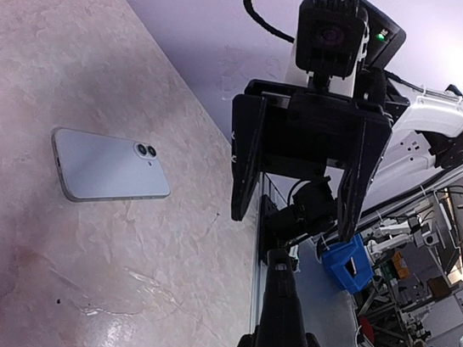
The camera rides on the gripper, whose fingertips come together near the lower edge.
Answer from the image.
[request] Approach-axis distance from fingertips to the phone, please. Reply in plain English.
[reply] 7.0 inches from the fingertips.
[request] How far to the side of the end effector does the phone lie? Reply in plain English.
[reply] About 6.4 inches left, I think.
